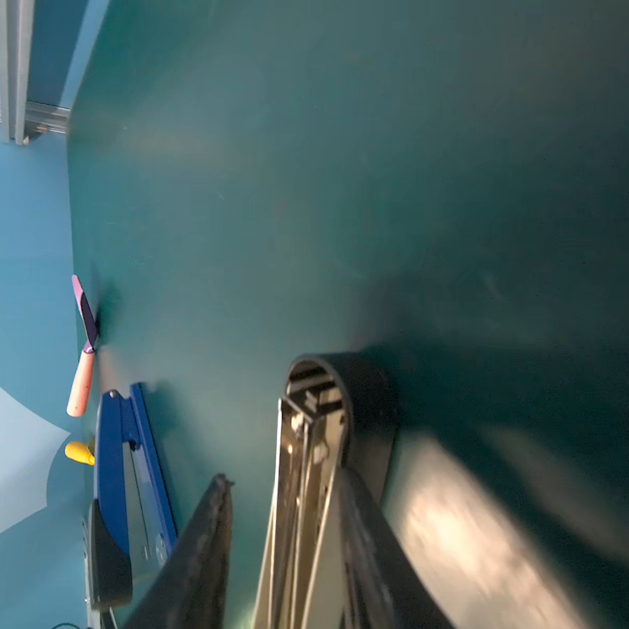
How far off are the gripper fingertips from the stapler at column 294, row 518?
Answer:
1.9 cm
